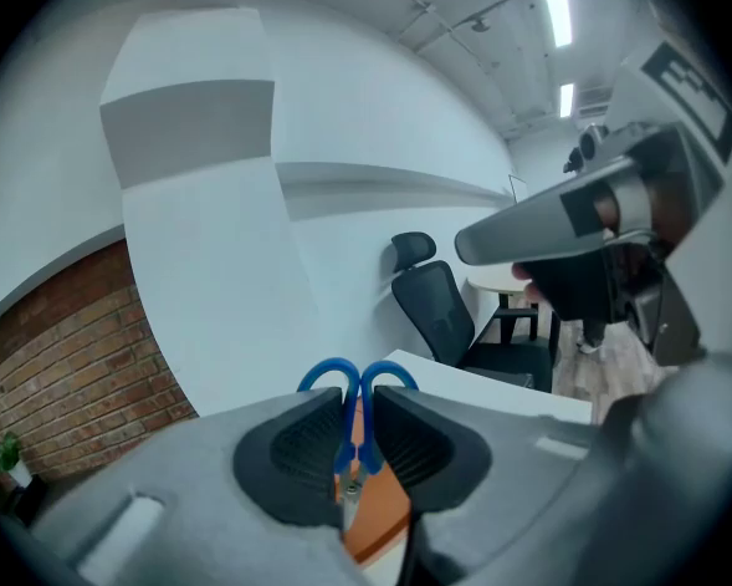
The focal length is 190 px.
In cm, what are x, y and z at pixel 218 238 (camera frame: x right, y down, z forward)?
(-35.1, -13.3, 36.7)

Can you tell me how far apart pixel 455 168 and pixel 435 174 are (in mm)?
359

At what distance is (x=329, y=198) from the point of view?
74.2cm

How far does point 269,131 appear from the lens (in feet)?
1.224

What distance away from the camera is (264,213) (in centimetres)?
43.3

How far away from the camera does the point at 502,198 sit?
2.287 metres

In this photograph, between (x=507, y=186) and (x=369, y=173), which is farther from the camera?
(x=507, y=186)

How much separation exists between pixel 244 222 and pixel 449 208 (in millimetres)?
1448

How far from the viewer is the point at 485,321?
188.1 cm

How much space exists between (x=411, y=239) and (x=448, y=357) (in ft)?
2.074

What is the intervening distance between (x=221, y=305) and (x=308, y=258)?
38.0 cm

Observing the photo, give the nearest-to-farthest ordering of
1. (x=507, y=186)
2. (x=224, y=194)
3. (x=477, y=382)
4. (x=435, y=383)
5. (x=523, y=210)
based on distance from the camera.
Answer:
(x=523, y=210) → (x=224, y=194) → (x=477, y=382) → (x=435, y=383) → (x=507, y=186)

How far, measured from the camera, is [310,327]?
51.6 centimetres

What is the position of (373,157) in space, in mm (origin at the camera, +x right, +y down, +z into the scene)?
(35, -566, 687)

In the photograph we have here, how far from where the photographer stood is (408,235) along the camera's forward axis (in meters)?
0.958

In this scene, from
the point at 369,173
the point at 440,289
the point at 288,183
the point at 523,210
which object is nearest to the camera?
the point at 523,210

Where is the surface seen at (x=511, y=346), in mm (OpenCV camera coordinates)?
(851, 307, 921)

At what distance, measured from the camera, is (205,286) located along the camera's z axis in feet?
1.163

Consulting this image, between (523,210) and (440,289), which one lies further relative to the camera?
(440,289)

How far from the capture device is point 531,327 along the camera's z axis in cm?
140.0

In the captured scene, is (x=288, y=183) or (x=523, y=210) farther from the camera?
(x=288, y=183)

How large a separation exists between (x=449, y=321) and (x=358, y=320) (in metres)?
0.494

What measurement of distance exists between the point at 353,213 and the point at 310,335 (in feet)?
1.905
